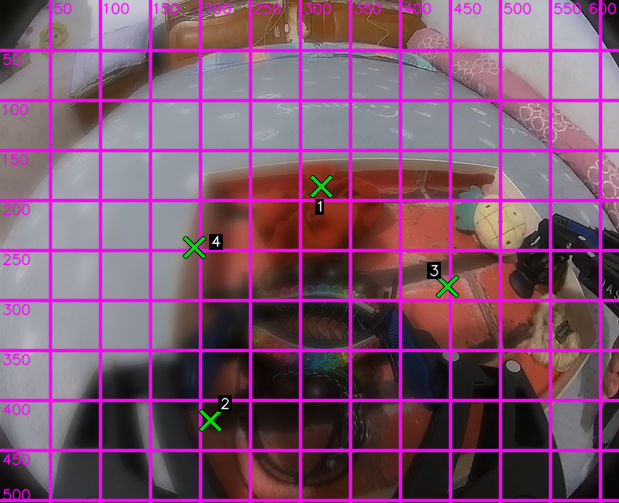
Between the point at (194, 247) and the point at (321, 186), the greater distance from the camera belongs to the point at (321, 186).
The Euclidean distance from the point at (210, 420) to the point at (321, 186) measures 17 cm.
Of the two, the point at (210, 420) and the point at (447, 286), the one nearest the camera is the point at (210, 420).
